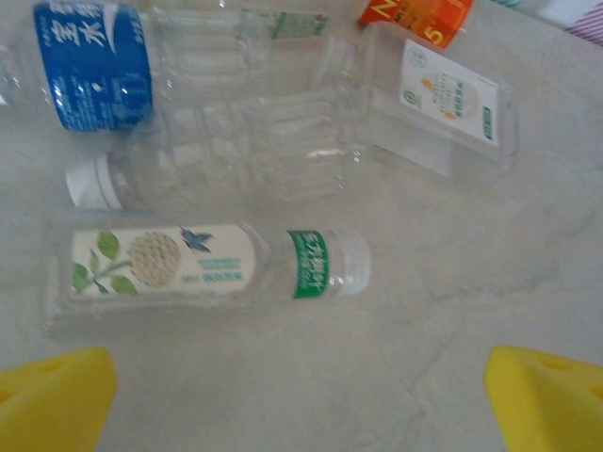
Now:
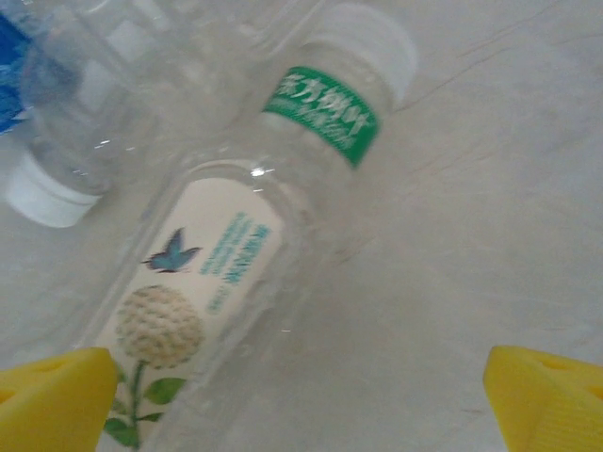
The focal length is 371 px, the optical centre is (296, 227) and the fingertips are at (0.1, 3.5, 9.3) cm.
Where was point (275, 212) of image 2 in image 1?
[252, 275]
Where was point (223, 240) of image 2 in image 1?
[221, 261]
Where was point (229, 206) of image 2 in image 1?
[238, 251]
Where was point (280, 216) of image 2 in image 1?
[252, 279]
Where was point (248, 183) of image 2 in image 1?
[252, 253]
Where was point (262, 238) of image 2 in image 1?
[235, 278]
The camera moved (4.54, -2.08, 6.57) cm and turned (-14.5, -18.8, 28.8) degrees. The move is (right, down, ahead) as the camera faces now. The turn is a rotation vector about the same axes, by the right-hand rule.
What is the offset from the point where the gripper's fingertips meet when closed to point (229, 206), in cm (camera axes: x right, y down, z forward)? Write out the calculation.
Same point in image 1: (238, 251)
Lens distortion: small
With the camera's turn undone = (238, 251) rotated by (14.5, 18.8, -28.8) degrees = (352, 154)
Parallax in x = 352 − 229 = 123 px
Pixels from centre = 352 − 296 = 56 px
Depth = (focal length × move right − pixels from centre × move ahead) ÷ parallax = (371 × 4.54 − 56 × 6.57) ÷ 123 = (1684.34 − 367.92) ÷ 123 = 1316.42 ÷ 123 = 10.7 cm
Right of the camera = (x − centre x) × depth ÷ focal length = (229 − 296) × 10.7 ÷ 371 = -1.9 cm
Down from the camera = (y − centre y) × depth ÷ focal length = (206 − 227) × 10.7 ÷ 371 = -0.6 cm
Offset = (right, down, depth) − fingertips = (-1.9, -0.6, 10.7) − (0.1, 3.5, 9.3) = (-2.0, -4.1, 1.4) cm
Between the fingers? no
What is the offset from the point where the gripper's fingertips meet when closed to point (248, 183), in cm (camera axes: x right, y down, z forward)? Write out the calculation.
Same point in image 1: (252, 253)
Lens distortion: small
With the camera's turn undone = (252, 253) rotated by (14.5, 18.8, -28.8) degrees = (365, 149)
Parallax in x = 365 − 248 = 117 px
Pixels from centre = 365 − 296 = 69 px
Depth = (focal length × move right − pixels from centre × move ahead) ÷ parallax = (371 × 4.54 − 69 × 6.57) ÷ 117 = (1684.34 − 453.33) ÷ 117 = 1231.01 ÷ 117 = 10.5 cm
Right of the camera = (x − centre x) × depth ÷ focal length = (248 − 296) × 10.5 ÷ 371 = -1.4 cm
Down from the camera = (y − centre y) × depth ÷ focal length = (183 − 227) × 10.5 ÷ 371 = -1.2 cm
Offset = (right, down, depth) − fingertips = (-1.4, -1.2, 10.5) − (0.1, 3.5, 9.3) = (-1.5, -4.7, 1.2) cm
Between the fingers? no
